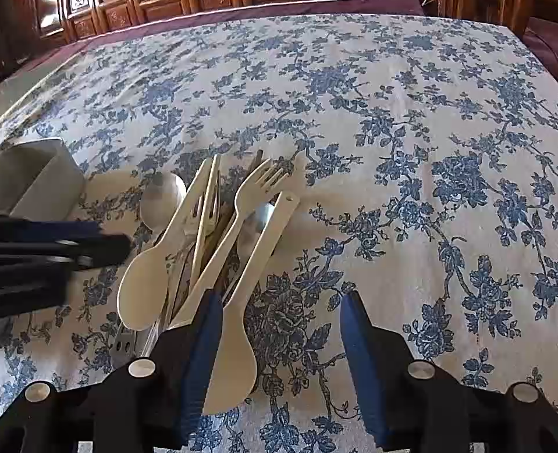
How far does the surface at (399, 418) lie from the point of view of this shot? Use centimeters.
Estimated at 6.7 cm.
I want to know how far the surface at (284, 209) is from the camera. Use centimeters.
It's about 25.4 cm away.
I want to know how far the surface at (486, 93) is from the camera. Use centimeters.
Estimated at 34.4 cm.
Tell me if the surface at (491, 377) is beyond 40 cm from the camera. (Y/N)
N
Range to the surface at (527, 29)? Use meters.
Somewhere near 0.691 m.
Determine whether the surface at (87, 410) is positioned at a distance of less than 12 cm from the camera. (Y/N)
Y
